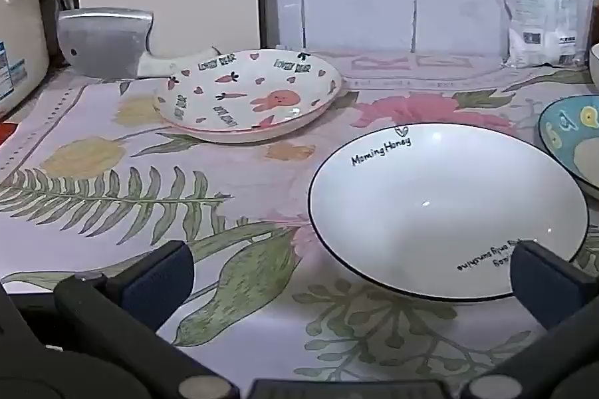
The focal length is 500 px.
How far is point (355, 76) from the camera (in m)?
0.61
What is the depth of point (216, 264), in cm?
33.6
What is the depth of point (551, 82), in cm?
59.2
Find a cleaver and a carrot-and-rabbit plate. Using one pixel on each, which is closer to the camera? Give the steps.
Cleaver: pixel (102, 41), depth ≈ 61.4 cm
Carrot-and-rabbit plate: pixel (258, 95), depth ≈ 55.6 cm
Depths: 55.6 < 61.4
Closer: carrot-and-rabbit plate
